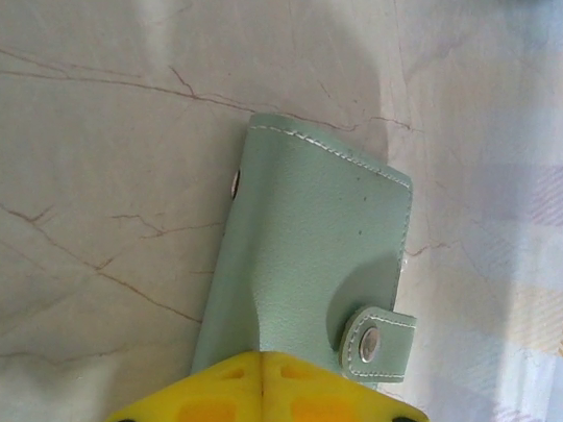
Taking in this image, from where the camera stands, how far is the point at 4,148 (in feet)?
0.199

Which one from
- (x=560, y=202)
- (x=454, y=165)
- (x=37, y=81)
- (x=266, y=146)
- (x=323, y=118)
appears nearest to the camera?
(x=37, y=81)

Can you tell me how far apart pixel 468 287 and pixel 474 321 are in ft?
0.102

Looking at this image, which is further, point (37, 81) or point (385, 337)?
point (385, 337)

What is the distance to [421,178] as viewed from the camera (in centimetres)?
17.1

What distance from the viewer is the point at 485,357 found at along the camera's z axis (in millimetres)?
276

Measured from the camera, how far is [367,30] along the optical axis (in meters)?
0.130

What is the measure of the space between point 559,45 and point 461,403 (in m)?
0.268

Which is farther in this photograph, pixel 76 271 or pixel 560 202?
pixel 560 202

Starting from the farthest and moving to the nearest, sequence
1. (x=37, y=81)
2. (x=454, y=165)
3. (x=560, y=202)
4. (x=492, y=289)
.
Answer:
(x=560, y=202) > (x=492, y=289) > (x=454, y=165) > (x=37, y=81)

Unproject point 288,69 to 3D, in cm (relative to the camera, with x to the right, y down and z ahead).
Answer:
(0.2, -3.6, 10.5)

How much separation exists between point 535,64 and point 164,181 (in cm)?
28.6

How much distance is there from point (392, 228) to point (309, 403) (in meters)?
0.066

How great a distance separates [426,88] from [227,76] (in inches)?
4.01

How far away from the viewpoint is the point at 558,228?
406 millimetres

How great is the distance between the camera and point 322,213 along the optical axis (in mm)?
98

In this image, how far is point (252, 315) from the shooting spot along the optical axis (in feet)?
0.287

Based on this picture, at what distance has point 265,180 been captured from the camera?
0.088m

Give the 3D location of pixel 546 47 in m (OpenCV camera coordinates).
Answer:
(0.182, -0.113, 0.293)

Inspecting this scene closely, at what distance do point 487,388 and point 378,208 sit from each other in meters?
0.245

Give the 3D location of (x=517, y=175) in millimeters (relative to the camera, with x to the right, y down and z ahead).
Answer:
(156, -23, 279)

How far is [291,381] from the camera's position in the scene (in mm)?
74

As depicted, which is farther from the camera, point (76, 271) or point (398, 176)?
point (398, 176)
